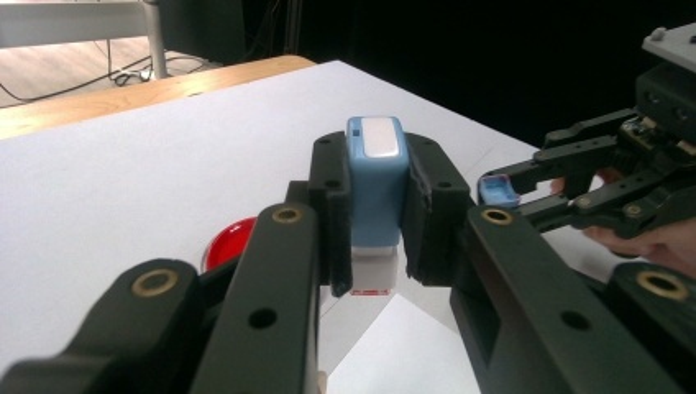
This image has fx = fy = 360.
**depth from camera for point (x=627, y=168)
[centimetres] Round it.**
22

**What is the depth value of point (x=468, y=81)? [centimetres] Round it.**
103

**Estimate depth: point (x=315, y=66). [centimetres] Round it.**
56

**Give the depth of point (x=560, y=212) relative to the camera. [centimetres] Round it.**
20

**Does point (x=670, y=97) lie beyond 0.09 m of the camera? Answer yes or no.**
Yes

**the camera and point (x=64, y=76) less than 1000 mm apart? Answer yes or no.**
No

